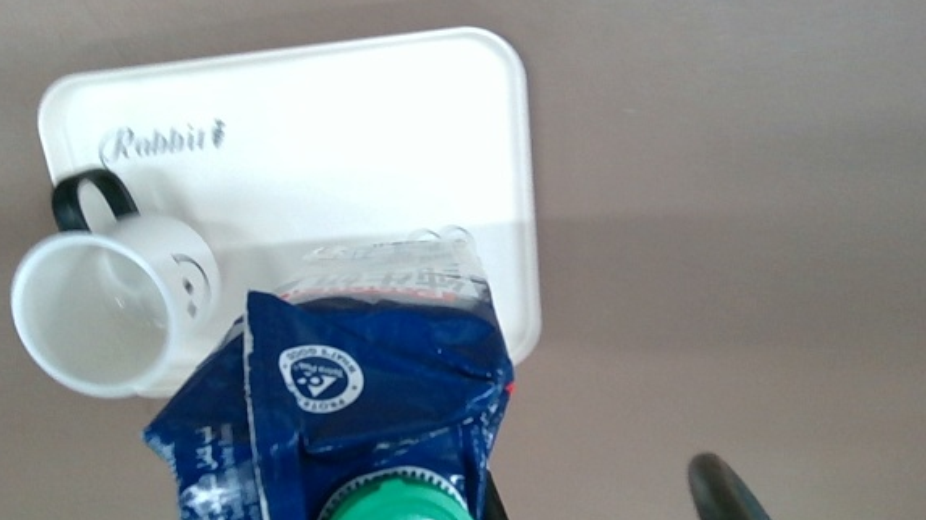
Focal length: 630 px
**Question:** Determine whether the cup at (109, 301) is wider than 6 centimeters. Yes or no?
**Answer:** Yes.

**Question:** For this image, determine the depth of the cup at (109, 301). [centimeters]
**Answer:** 41.9 centimeters.

